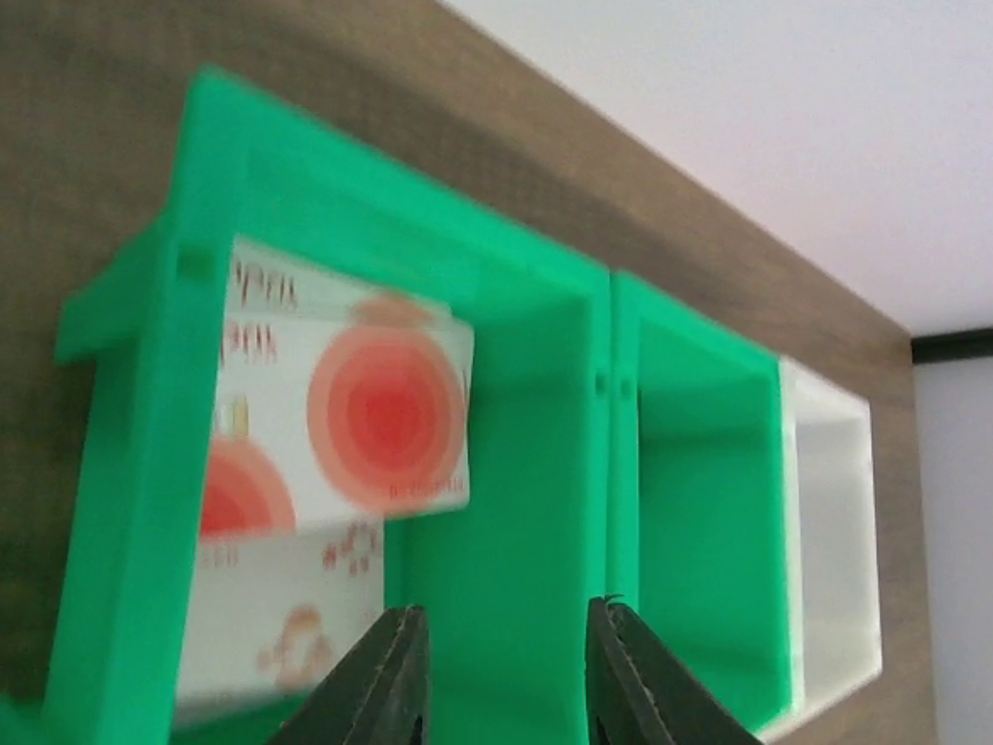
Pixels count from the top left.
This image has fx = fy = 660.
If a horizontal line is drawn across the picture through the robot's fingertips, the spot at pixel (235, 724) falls below it.
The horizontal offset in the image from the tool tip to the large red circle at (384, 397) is 3.4cm left.
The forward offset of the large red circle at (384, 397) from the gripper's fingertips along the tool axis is 9.6cm.
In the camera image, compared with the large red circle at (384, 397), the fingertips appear lower.
